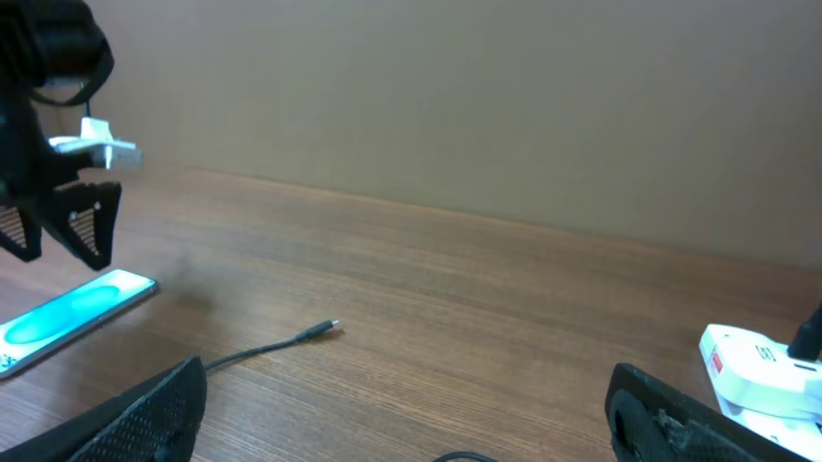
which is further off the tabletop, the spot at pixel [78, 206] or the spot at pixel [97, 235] the spot at pixel [78, 206]
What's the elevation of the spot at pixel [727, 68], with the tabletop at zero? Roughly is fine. around 22cm
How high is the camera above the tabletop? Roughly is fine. around 25cm
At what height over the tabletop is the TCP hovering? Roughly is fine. around 18cm
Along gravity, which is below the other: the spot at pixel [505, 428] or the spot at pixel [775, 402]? the spot at pixel [505, 428]
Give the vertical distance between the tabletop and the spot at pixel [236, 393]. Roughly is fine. around 0cm
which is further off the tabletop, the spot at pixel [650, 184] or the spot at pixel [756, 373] the spot at pixel [650, 184]
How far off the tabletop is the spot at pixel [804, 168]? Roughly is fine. around 12cm
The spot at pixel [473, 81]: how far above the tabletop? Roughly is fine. around 19cm
